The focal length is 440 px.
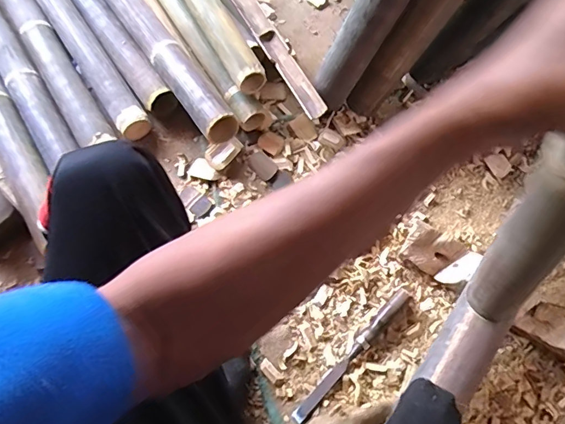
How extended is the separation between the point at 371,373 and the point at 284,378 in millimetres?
127

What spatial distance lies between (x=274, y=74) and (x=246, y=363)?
1.822 ft

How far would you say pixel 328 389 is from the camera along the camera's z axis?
64.3 cm

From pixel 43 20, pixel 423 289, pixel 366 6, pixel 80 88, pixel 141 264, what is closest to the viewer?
pixel 141 264

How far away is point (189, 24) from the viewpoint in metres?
0.878

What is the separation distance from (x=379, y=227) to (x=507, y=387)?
1.710 feet

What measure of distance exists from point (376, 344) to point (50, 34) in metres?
0.858

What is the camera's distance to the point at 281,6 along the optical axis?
98.7 cm

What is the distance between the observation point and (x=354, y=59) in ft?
2.351

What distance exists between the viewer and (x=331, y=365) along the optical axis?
0.665m

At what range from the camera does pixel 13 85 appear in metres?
0.809

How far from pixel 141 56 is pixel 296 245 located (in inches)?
27.75

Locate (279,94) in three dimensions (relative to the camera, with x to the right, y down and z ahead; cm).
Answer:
(-0.5, -24.1, 87.9)

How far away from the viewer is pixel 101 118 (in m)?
0.798

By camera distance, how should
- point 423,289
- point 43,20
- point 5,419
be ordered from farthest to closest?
point 43,20, point 423,289, point 5,419

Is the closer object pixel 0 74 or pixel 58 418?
pixel 58 418

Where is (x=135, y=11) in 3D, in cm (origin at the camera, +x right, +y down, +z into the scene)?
(-28.1, -38.5, 81.5)

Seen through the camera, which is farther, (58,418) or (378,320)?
(378,320)

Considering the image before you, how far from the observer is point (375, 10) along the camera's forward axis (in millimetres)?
639

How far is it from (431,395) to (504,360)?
19.2cm

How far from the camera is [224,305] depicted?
0.866 feet

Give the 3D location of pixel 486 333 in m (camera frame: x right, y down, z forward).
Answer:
(0.262, 0.154, 0.570)

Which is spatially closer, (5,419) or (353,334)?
(5,419)
